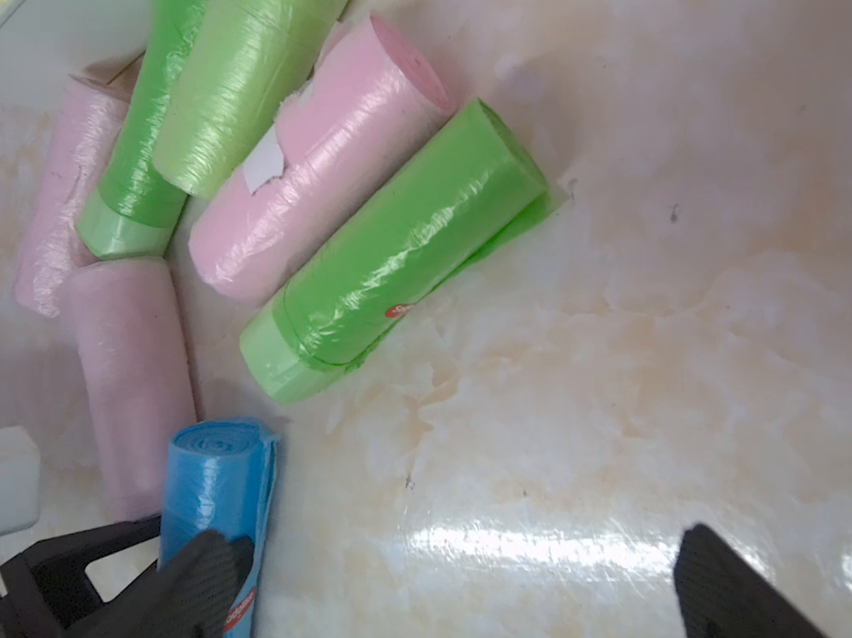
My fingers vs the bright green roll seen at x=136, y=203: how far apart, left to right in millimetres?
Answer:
left: 172
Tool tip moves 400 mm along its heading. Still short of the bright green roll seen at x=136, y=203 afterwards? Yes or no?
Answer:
no
